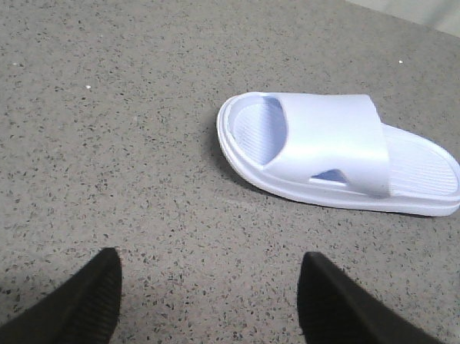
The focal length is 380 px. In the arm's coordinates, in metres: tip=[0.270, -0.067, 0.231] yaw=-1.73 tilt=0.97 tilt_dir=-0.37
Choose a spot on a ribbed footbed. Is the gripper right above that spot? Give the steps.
Ribbed footbed: pixel (421, 170)
Going straight down, the gripper lands at: (140, 340)
Offset right in the image ≈ 0.223 m
Offset up in the image ≈ 0.149 m
Image right, in the arm's axes = (cos(yaw), sin(yaw)) = (cos(-1.73), sin(-1.73)) = (-0.159, -0.987)
Image up, in the arm's axes = (-sin(yaw), cos(yaw)) = (0.987, -0.159)
Move = offset right × image right + offset up × image up = 0.223 × (-0.159, -0.987) + 0.149 × (0.987, -0.159) = (0.112, -0.244) m
New position = tip + move = (0.270, -0.067) + (0.112, -0.244) = (0.382, -0.311) m
Distance to move = √(0.112² + (-0.244)²) = 0.268 m
Lined up (within 0.02 m)? 0.268 ≥ 0.02, so no
